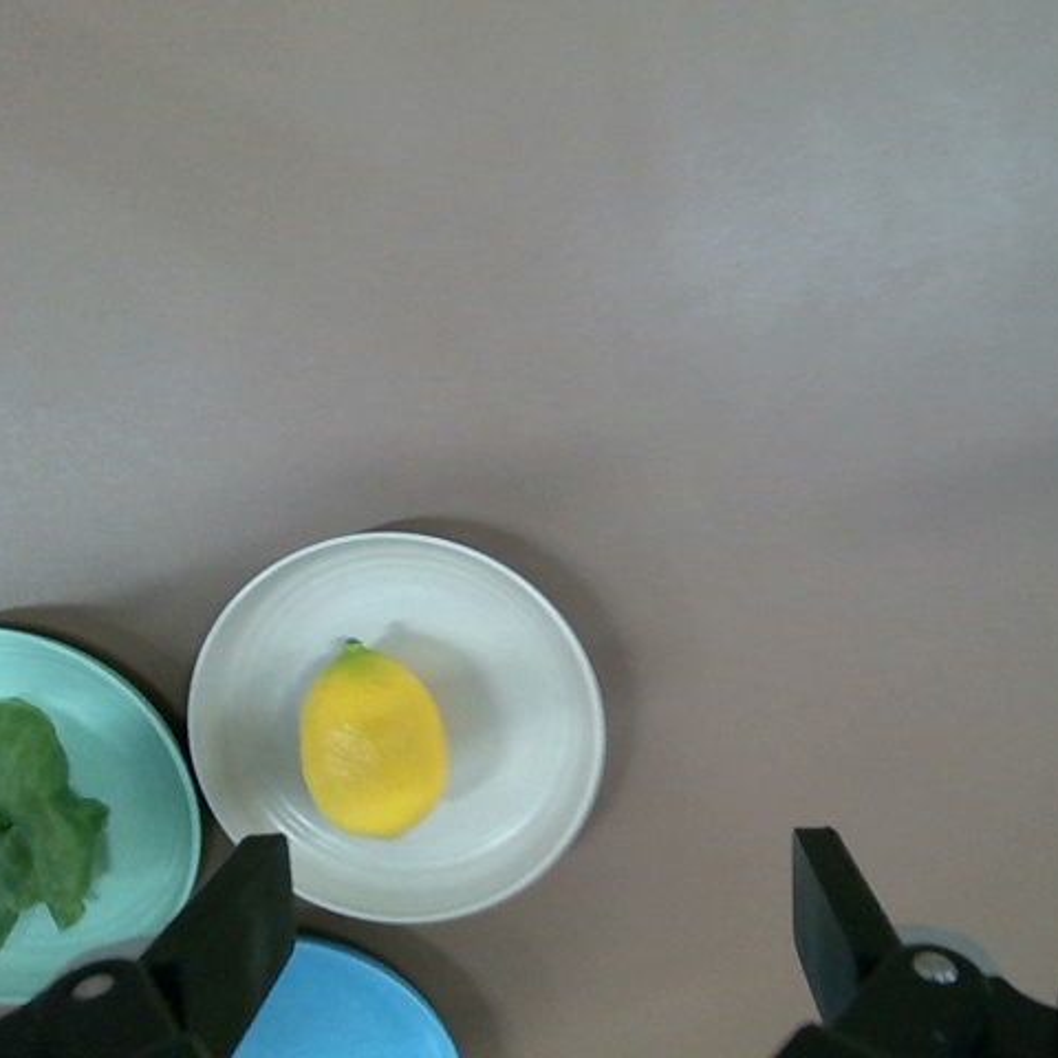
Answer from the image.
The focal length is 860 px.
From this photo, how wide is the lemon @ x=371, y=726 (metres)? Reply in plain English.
I'd put it at 0.06m.
